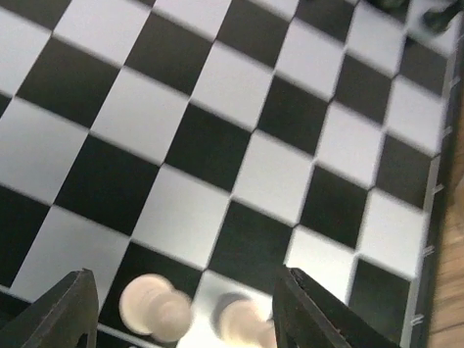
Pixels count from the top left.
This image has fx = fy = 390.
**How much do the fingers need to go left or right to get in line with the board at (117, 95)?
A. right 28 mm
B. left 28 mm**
B. left 28 mm

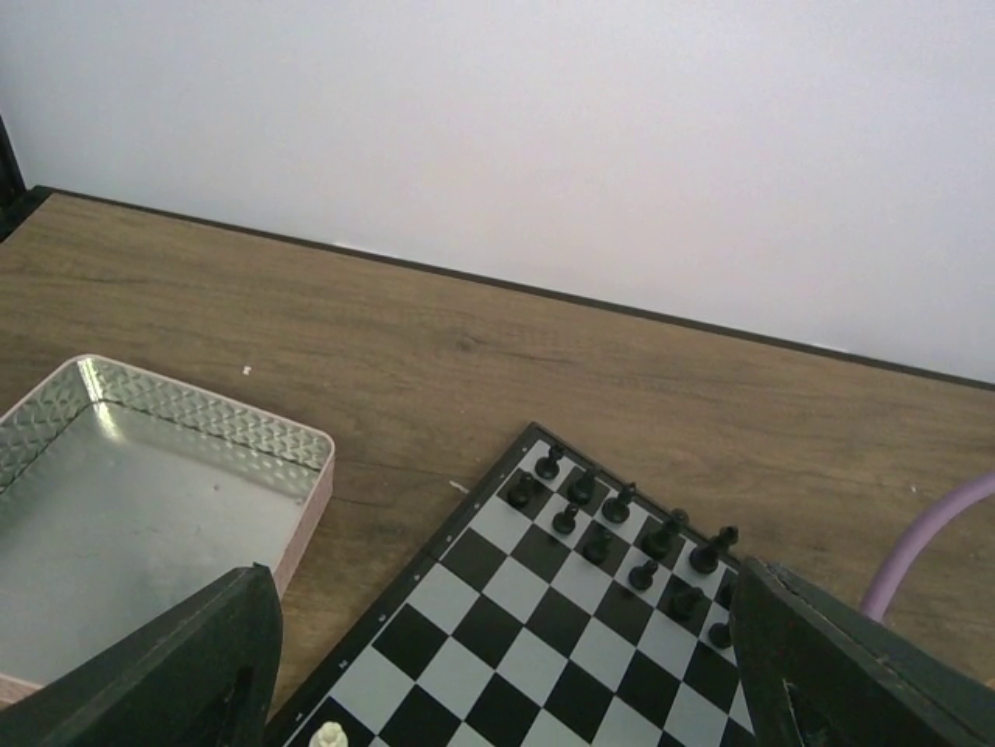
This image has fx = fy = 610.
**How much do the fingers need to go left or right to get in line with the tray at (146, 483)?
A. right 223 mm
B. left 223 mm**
B. left 223 mm

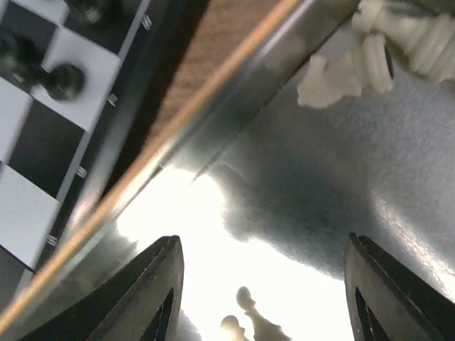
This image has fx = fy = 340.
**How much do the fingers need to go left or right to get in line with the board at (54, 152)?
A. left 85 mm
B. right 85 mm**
A. left 85 mm

